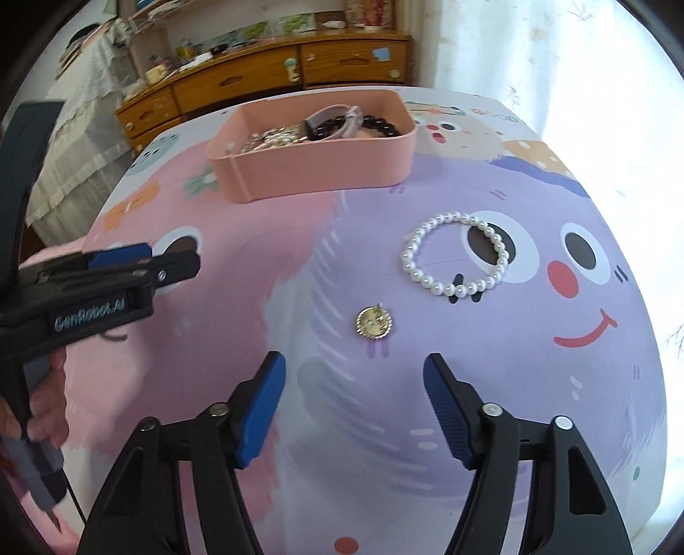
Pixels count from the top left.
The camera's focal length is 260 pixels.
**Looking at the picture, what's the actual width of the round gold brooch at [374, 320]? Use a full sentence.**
Side to side, the width of the round gold brooch at [374, 320] is about 2cm.

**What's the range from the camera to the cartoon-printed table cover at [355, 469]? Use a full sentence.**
Relative to the camera, the cartoon-printed table cover at [355, 469] sits at a depth of 11cm.

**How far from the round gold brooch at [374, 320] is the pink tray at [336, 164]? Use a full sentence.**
A string stretched from the pink tray at [336, 164] to the round gold brooch at [374, 320] would measure 12cm.

